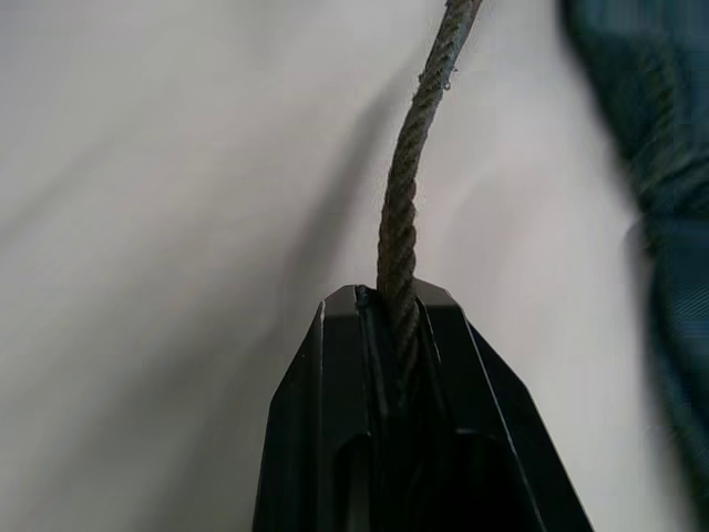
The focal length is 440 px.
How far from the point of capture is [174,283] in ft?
0.369

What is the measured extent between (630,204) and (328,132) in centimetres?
15.5

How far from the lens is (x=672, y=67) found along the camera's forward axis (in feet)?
0.674

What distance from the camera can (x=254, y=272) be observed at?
4.66 inches

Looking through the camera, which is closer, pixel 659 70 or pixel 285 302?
pixel 285 302

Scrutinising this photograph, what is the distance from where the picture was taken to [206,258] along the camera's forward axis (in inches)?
4.60

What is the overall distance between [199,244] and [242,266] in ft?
0.043

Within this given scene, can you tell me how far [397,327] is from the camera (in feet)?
0.231

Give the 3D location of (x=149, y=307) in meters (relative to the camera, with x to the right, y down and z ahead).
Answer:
(-0.052, 0.012, 0.109)

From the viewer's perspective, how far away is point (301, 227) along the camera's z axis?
0.127m

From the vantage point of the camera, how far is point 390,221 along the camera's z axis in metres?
0.082

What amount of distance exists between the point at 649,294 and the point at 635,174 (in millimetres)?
69

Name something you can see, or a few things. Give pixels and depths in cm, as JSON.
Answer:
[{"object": "belt", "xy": [402, 211], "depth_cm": 8.3}]

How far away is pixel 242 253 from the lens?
0.120 m

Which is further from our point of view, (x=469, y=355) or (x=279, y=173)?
(x=279, y=173)

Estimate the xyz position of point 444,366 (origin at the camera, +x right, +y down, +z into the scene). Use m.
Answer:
(0.013, 0.015, 0.064)
